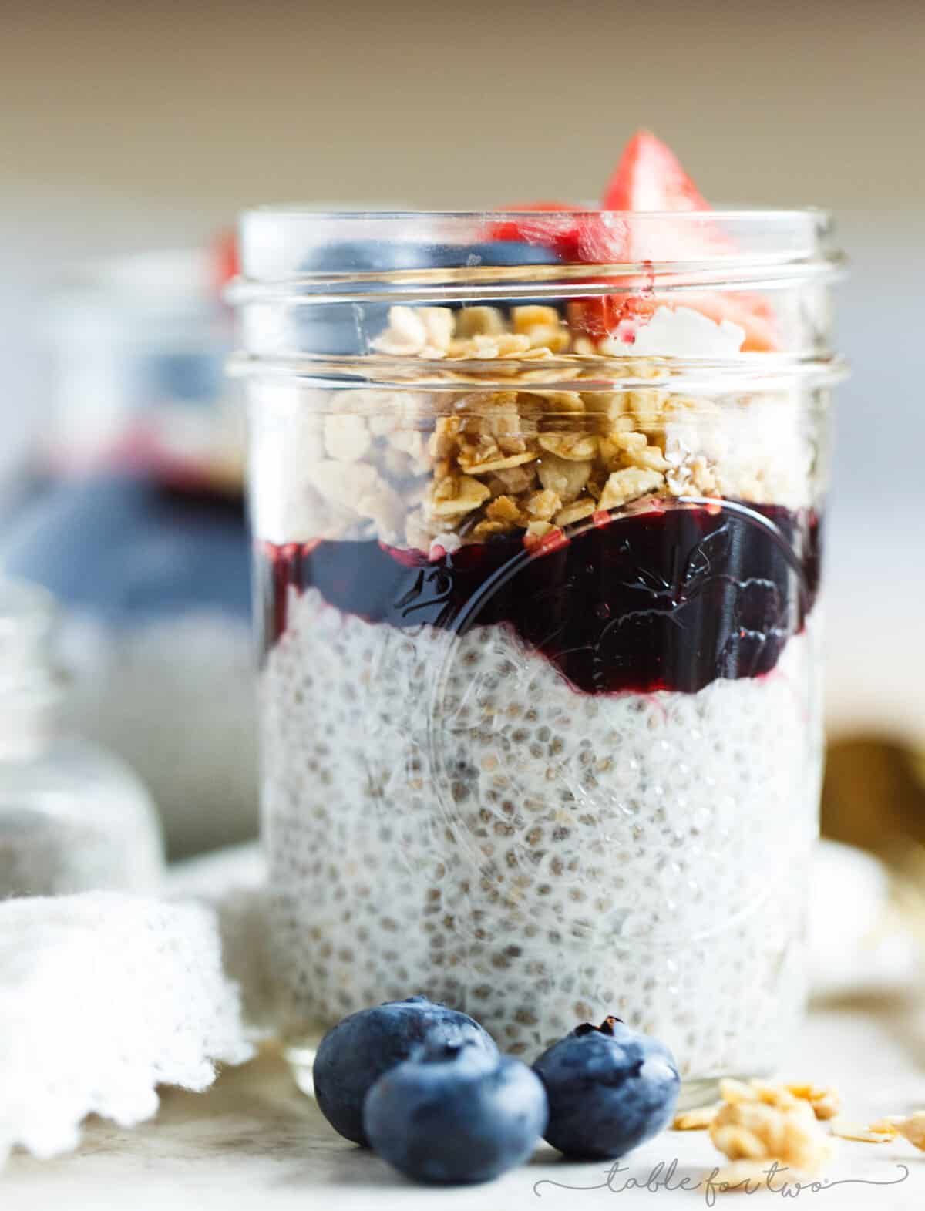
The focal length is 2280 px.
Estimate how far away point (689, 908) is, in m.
0.305
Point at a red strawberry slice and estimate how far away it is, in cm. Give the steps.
Location: (679, 240)
Opposite edges: (623, 150), (757, 349)
Span in pixels = √((757 − 623)² + (349 − 150)²) = 240 px
Real span ≈ 3.2 cm
Depth = focal length × real span / span in pixels = 2280 × 3.2 / 240 = 30.4 cm
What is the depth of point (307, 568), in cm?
31.0
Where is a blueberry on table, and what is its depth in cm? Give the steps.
Location: (383, 1052)
Opposite edges: (315, 1094), (453, 1009)
Span in pixels = √((453 − 315)² + (1094 − 1009)²) = 162 px
Real span ≈ 2.0 cm
Depth = focal length × real span / span in pixels = 2280 × 2.0 / 162 = 28.1 cm
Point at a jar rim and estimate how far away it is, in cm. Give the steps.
Location: (557, 235)
Opposite edges: (242, 254), (833, 245)
Span in pixels = √((833 − 242)² + (254 − 245)²) = 591 px
Real span ≈ 7.7 cm
Depth = focal length × real span / span in pixels = 2280 × 7.7 / 591 = 29.7 cm
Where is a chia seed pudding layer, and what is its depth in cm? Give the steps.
Location: (541, 815)
Opposite edges: (265, 772), (808, 859)
Span in pixels = √((808 − 265)² + (859 − 772)²) = 550 px
Real span ≈ 7.3 cm
Depth = focal length × real span / span in pixels = 2280 × 7.3 / 550 = 30.3 cm
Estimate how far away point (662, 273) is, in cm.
29.2
